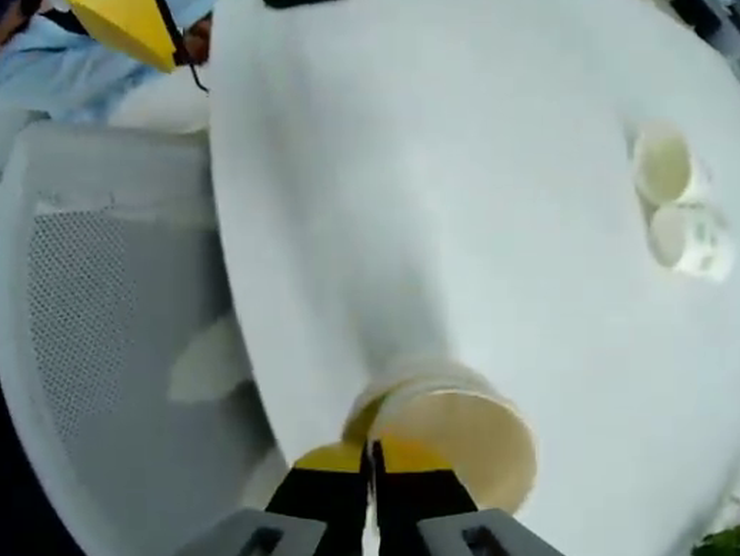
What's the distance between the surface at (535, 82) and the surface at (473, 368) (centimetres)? about 24.5 centimetres
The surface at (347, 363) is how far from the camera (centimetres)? about 19.7 centimetres
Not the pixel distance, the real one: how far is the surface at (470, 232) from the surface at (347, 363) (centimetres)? about 12.1 centimetres
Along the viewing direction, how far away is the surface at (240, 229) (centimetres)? about 20.5 centimetres
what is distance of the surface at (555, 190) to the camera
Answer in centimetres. about 19.1 centimetres
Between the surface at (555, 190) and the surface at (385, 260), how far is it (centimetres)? about 14.0 centimetres
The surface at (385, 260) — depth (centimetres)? about 19.7 centimetres
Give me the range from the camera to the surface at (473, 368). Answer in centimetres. about 19.1 centimetres
